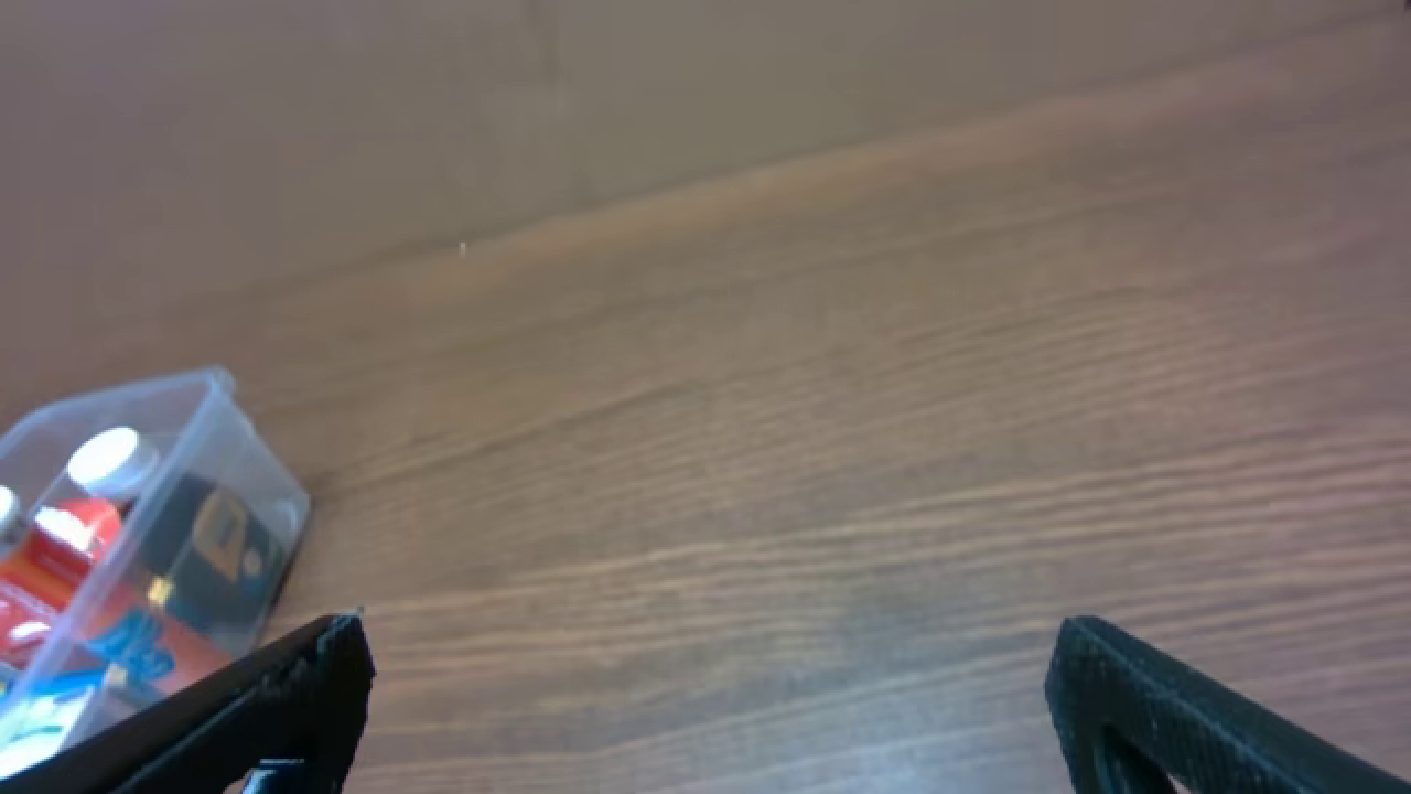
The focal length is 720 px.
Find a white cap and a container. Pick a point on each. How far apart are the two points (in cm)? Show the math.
White cap: pixel (115, 459), depth ~ 32.5 cm
Container: pixel (159, 620), depth ~ 32.5 cm
Gap in the image plane ~ 7.7 cm
Depth gap = 32.5 - 32.5 = 0.0 cm
Distance = sqrt(gap in the image plane**2 + depth gap**2) = sqrt(7.7**2 + 0.0**2) = 7.7 cm
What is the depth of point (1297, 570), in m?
0.28
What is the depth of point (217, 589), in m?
0.36
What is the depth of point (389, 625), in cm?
36.5
